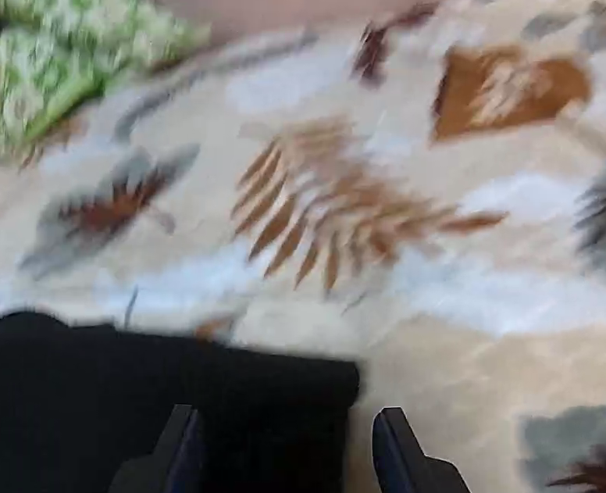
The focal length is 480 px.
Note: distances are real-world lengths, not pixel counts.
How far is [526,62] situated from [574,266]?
19.2 centimetres

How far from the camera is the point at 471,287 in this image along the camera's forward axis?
21.2 cm

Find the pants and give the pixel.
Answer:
(86,437)

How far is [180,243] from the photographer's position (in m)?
0.293

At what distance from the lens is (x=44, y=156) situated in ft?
1.458

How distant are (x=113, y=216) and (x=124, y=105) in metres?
0.176

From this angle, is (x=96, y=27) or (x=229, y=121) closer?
(x=229, y=121)

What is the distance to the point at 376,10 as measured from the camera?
1.595 ft

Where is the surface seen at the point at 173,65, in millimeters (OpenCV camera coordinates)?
(-144, -208, 507)

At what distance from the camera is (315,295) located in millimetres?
235

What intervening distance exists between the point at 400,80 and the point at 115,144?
0.253 m

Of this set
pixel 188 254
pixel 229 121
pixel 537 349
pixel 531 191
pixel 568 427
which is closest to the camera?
pixel 568 427

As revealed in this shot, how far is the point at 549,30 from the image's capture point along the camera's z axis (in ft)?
1.137

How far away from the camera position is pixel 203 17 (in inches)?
20.73

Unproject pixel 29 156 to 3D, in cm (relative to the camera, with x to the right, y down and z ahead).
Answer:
(-29.5, -10.5, 45.8)

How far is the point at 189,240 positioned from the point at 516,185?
7.77 inches

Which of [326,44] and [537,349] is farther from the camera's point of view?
[326,44]

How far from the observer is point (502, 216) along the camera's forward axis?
23.9cm
